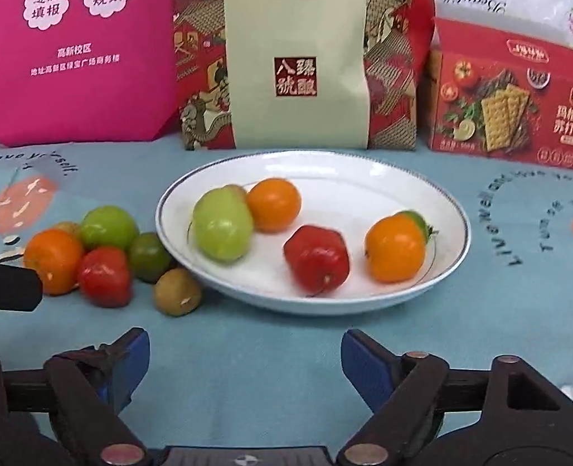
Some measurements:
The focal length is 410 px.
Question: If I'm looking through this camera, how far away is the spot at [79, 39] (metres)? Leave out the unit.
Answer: 0.411

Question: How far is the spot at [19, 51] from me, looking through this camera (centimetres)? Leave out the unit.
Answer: 40.9

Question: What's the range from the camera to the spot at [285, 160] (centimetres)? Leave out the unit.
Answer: 35.2

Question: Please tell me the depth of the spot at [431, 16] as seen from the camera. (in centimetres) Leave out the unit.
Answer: 40.6

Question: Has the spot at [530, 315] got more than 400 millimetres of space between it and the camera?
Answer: No.

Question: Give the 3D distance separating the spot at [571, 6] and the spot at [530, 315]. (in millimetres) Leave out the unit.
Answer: 543

